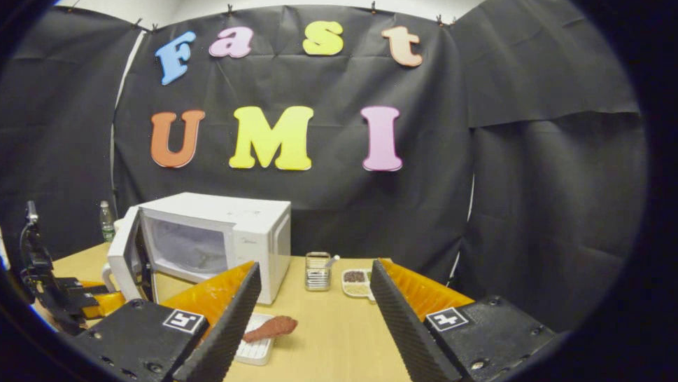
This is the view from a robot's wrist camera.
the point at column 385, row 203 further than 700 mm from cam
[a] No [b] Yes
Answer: [b]
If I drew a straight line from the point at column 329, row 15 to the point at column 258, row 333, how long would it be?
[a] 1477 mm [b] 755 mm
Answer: [a]
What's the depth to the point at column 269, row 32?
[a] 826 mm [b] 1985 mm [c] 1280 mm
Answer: [a]
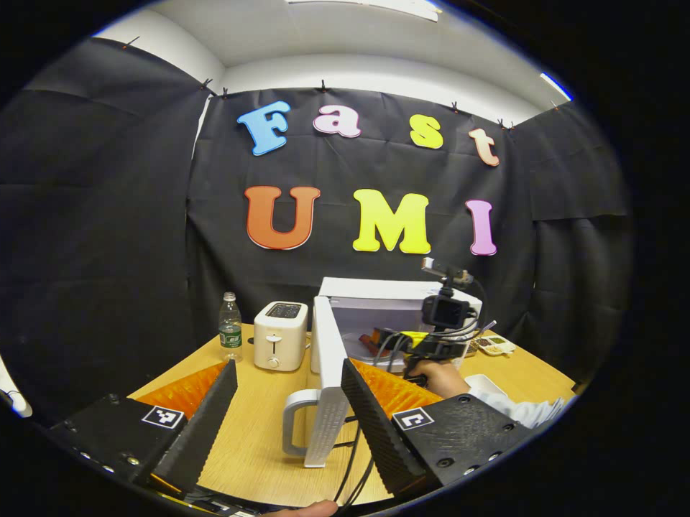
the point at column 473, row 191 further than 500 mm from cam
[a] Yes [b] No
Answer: [a]
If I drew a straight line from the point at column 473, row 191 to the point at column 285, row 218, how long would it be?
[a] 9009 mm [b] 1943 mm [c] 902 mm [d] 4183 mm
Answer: [c]
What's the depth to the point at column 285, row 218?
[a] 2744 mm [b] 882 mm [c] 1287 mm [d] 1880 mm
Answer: [b]
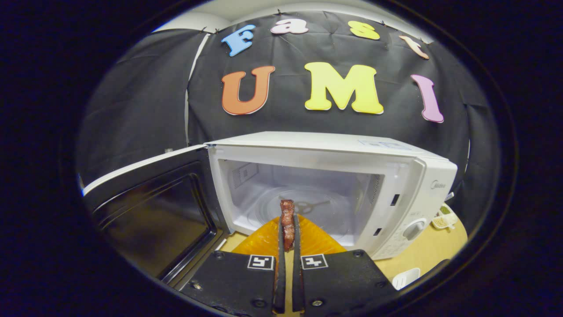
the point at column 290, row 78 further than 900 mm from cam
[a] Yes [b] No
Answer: [b]
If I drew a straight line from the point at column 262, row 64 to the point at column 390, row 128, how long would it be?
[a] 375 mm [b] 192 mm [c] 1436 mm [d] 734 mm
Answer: [d]
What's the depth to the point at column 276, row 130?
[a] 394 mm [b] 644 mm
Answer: [b]
